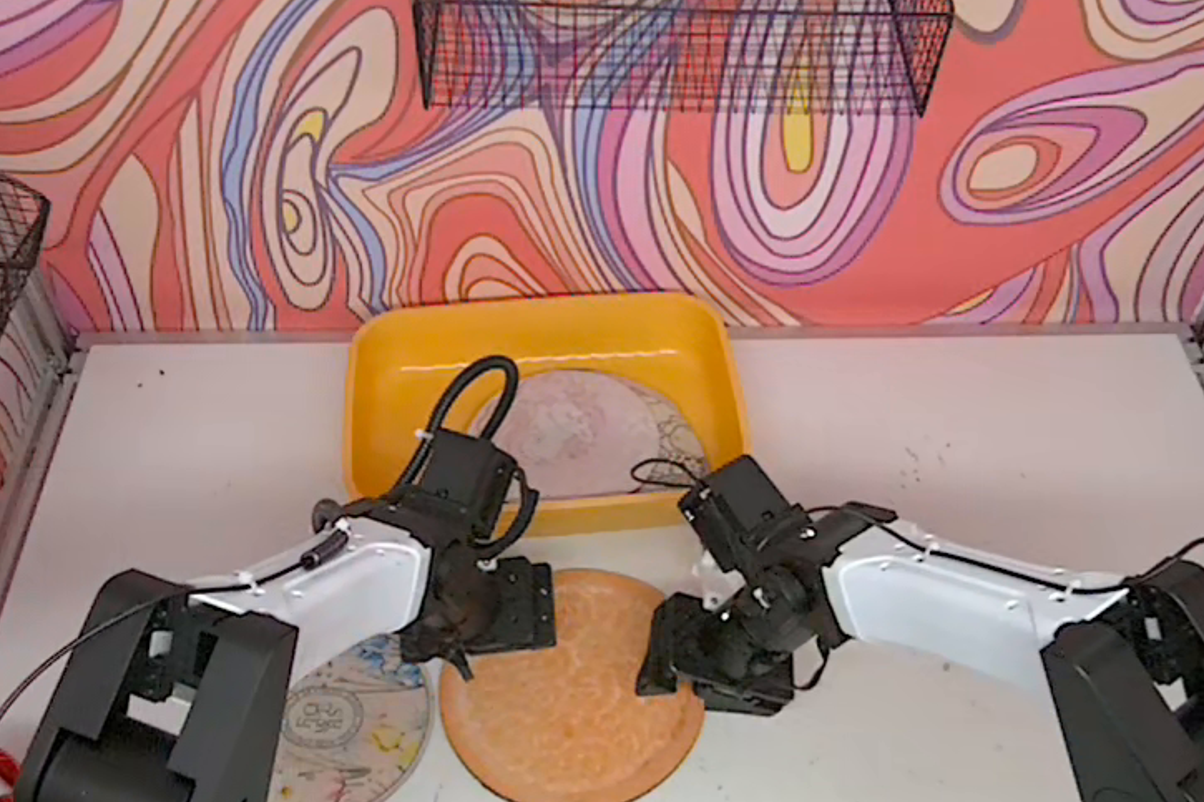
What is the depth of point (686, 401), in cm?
116.2
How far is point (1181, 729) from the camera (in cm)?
55.8
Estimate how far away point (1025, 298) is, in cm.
124.8
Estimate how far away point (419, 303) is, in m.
1.231
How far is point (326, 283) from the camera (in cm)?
121.7
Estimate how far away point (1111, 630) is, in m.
0.566
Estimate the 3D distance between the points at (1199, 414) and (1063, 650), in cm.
75.1
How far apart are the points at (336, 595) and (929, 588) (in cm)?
31.1
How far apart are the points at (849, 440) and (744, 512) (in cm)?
38.2
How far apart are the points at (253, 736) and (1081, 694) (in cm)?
36.2
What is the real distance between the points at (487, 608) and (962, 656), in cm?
35.3
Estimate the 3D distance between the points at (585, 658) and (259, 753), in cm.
47.3
